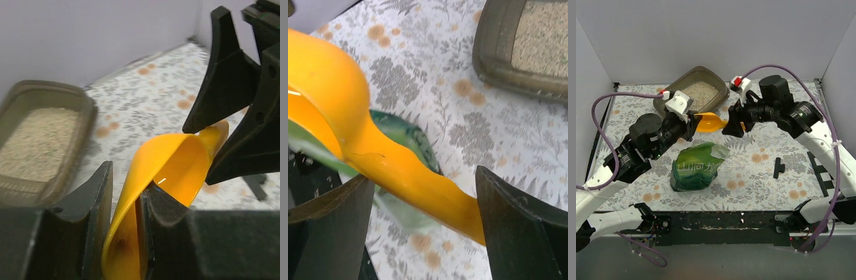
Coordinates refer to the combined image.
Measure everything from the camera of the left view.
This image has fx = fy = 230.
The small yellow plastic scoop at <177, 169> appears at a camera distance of 0.184 m.
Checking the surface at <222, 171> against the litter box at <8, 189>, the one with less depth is the surface at <222, 171>.
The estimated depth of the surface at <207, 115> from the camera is 0.231 m.
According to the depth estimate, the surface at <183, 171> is 0.185 m from the camera.
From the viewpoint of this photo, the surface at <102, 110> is 0.697 m away.
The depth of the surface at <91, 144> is 0.624 m.
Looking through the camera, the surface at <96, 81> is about 0.780 m away.
